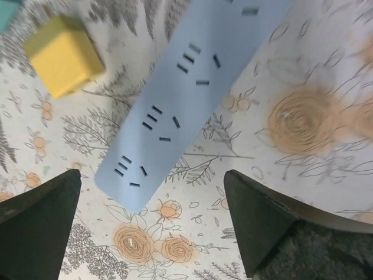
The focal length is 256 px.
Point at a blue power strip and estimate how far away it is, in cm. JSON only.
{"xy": [184, 100], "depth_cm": 15.2}
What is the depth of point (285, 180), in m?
0.17
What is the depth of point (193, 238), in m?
0.21
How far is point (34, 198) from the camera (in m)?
0.10
